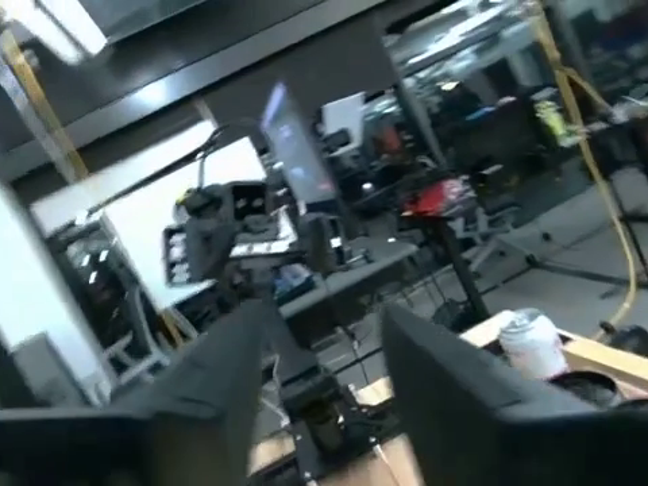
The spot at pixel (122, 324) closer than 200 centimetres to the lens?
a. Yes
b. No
b.
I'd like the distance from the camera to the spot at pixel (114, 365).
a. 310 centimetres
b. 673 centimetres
a.
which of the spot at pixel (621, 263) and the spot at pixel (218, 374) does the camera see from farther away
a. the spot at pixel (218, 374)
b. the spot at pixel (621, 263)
b.
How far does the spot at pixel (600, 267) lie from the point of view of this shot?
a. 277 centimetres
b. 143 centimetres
a.
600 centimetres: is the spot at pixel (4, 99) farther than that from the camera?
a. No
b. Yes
a.
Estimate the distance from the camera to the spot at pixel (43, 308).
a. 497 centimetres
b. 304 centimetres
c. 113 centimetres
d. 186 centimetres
b.
